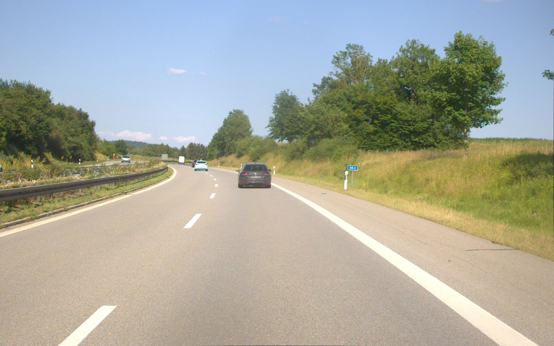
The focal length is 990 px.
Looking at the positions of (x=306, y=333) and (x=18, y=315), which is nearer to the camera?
(x=306, y=333)

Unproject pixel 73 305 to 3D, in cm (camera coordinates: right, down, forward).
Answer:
(-220, 147, 1077)

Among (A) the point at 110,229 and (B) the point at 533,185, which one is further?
(B) the point at 533,185

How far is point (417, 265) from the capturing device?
577 inches

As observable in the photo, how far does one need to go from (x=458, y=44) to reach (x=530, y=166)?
21765 mm

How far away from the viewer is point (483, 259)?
1574 cm

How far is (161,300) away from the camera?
11.0 metres

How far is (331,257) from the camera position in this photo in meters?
15.9

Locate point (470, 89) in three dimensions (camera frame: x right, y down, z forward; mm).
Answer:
(11542, -4708, 58440)

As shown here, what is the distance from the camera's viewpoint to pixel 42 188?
2778 centimetres

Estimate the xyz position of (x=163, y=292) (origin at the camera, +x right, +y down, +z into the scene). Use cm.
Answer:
(-132, 144, 1168)

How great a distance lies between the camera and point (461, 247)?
17.9m

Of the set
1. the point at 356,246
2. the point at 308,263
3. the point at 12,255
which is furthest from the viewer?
the point at 356,246

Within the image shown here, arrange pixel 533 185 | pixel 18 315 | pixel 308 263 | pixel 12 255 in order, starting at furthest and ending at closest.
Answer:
pixel 533 185
pixel 12 255
pixel 308 263
pixel 18 315

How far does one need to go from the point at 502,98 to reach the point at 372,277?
4762 centimetres

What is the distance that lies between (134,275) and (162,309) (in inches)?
127

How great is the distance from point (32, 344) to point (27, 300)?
2.64 metres

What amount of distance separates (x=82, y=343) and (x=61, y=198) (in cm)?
2481

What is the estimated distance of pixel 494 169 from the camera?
42821 millimetres

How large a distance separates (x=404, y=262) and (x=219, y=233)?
691 centimetres

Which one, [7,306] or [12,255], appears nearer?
[7,306]

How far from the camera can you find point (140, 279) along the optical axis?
510 inches

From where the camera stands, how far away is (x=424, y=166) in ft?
192
